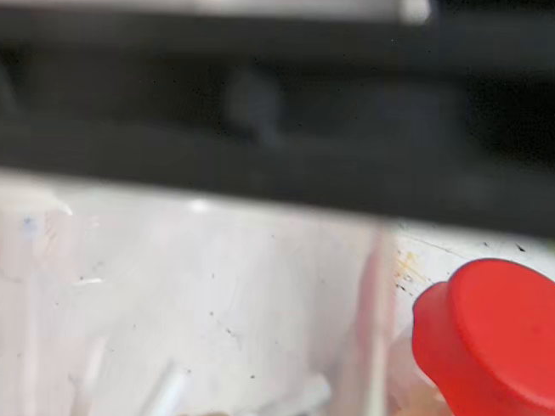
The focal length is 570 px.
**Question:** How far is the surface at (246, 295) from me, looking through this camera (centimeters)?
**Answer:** Roughly 6.3 centimeters.

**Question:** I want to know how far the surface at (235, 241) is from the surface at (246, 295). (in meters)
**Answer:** My estimate is 0.005 meters.

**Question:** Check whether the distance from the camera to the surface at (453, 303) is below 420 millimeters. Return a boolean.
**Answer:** true

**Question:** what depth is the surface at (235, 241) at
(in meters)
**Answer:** The camera is 0.062 meters from the surface at (235, 241).

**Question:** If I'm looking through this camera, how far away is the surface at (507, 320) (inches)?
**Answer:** The camera is 11.1 inches from the surface at (507, 320).

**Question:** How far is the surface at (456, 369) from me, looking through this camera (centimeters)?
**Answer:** The depth is 27.4 centimeters.

